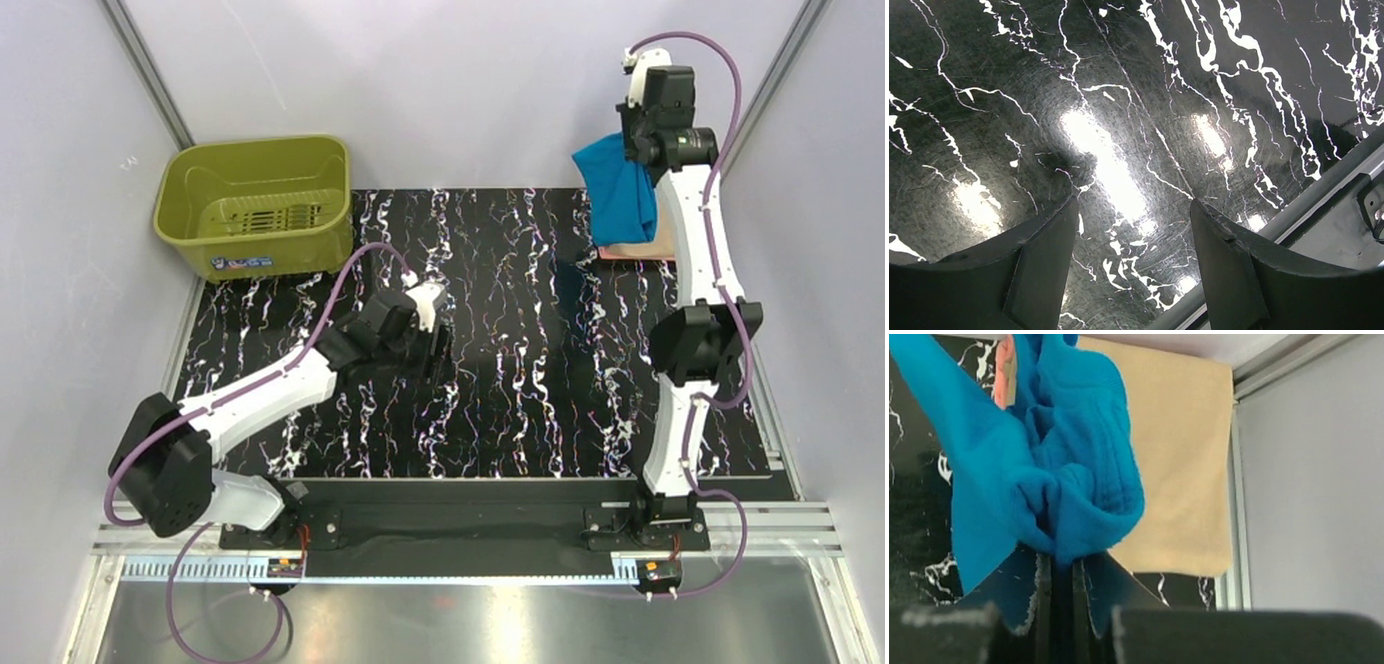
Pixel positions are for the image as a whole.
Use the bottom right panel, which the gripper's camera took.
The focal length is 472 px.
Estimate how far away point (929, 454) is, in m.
0.44
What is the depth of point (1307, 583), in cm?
46.4
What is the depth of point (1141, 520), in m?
0.44
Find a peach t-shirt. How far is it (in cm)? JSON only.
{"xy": [1176, 458], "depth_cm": 45.5}
